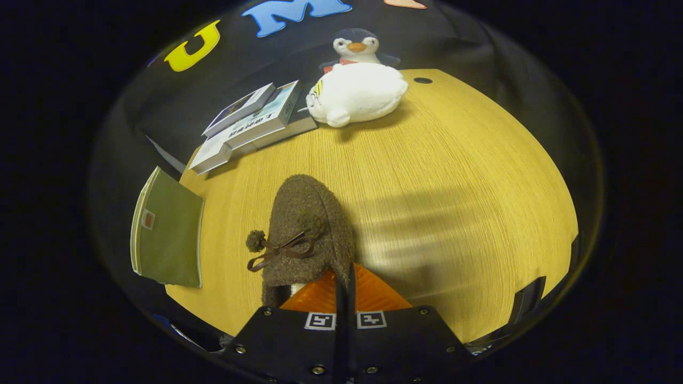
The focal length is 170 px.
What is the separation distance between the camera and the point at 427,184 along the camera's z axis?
0.218m

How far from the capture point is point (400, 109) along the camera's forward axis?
296 mm

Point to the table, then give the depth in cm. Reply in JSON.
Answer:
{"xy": [453, 176], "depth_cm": 21.1}

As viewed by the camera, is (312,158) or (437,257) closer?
(437,257)

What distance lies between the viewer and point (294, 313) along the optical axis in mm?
68

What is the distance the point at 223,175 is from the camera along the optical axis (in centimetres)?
37.0

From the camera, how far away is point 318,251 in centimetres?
12.9

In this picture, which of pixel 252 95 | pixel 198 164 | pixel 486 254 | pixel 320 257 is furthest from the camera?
pixel 252 95

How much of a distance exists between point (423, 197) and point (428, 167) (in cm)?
5.3

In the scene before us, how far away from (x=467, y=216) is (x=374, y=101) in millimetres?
240

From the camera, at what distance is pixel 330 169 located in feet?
0.904

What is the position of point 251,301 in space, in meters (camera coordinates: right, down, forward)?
(-0.155, 0.194, 0.207)

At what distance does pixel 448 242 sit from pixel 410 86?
425 mm

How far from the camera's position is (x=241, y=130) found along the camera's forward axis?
1.028ft

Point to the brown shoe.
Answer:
(307,234)

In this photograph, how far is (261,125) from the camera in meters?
0.299

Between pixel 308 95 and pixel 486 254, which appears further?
pixel 308 95

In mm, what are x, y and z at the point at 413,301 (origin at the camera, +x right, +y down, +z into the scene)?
(78, 136, 159)

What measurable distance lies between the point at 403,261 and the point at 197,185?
0.612 m
